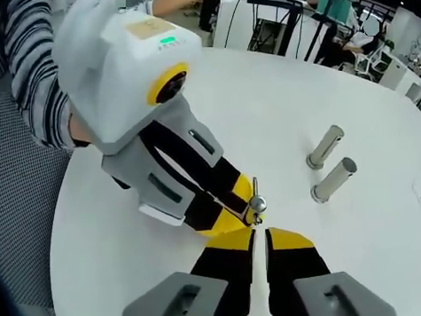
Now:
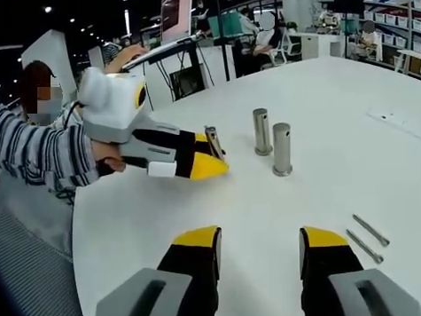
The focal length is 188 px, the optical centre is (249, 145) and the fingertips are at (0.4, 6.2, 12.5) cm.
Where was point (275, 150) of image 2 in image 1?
[327, 176]
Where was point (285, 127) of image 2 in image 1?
[352, 167]
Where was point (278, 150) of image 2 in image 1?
[330, 179]
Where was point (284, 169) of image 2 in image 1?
[321, 197]
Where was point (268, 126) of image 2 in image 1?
[334, 147]
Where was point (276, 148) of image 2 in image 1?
[329, 175]
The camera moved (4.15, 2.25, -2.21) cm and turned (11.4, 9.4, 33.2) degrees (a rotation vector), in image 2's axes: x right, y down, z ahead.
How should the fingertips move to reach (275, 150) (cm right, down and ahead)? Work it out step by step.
Match in image 1: (327, 176)
Lens distortion: too large to triangulate
Estimated depth: about 21.8 cm
Right of the camera = (x - centre x) * depth / focal length = (275 - 249) * 21.8 / 188 = 3.0 cm
Down from the camera = (y - centre y) * depth / focal length = (150 - 145) * 21.8 / 188 = 0.6 cm
From the fingertips = (right, down, depth) - fingertips = (3.0, 0.6, 21.8) - (0.4, 6.2, 12.5) = (2.6, -5.6, 9.3) cm
Would the fingertips close on that exact spot? no
